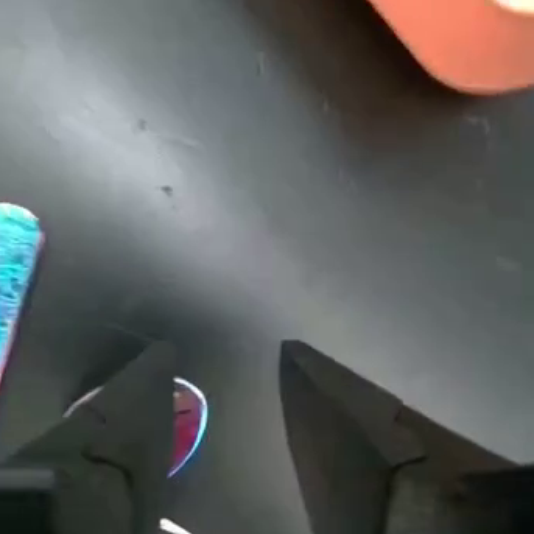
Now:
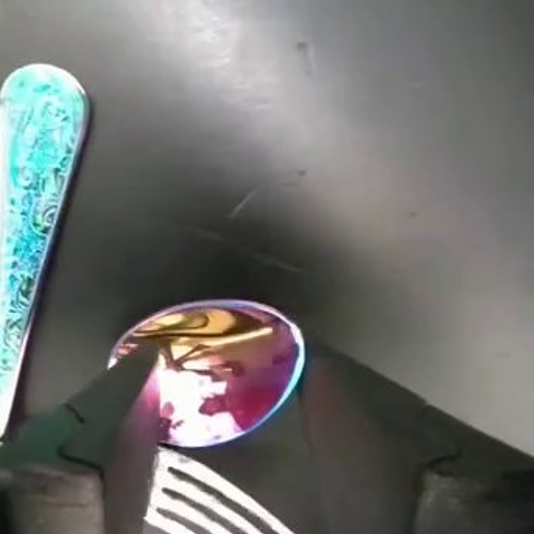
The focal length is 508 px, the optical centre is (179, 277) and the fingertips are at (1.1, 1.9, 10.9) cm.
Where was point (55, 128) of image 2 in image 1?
[16, 249]
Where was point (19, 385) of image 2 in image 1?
out of view
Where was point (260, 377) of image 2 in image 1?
[177, 429]
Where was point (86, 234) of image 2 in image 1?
[32, 329]
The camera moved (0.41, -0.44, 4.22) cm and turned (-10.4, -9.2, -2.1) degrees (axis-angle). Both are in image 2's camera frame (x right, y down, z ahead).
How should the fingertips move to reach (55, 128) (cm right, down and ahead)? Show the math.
Same point in image 1: (16, 249)
Lens distortion: small
With the camera's turn undone = (16, 249) rotated by (10.4, 9.2, 2.1) degrees = (102, 153)
Disparity in x = 102 - 55 = 47 px
Pixels from centre = 102 - 179 = -77 px
Depth = (focal length · move right - pixels from centre · move ahead) / disparity = (508 · 0.41 - (-77) · 4.22) / 47 = (208.28 - (-324.94)) / 47 = 533.22 / 47 = 11.3 cm
Right of the camera = (x - centre x) · depth / focal length = (55 - 179) · 11.3 / 508 = -2.8 cm
Down from the camera = (y - centre y) · depth / focal length = (128 - 277) · 11.3 / 508 = -3.3 cm
From the fingertips = (right, down, depth) - fingertips = (-2.8, -3.3, 11.3) - (1.1, 1.9, 10.9) = (-3.9, -5.2, 0.4) cm
Between the fingers? no
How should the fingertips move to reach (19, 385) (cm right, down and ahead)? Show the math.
Same point in image 1: out of view, so can't triangulate
Depth by eye ≈ 13.3 cm
Right of the camera = (x - centre x) · depth / focal length = (19 - 179) · 13.3 / 508 = -4.2 cm
Down from the camera = (y - centre y) · depth / focal length = (385 - 277) · 13.3 / 508 = 2.8 cm
From the fingertips = (right, down, depth) - fingertips = (-4.2, 2.8, 13.3) - (1.1, 1.9, 10.9) = (-5.3, 0.9, 2.4) cm
Between the fingers? no
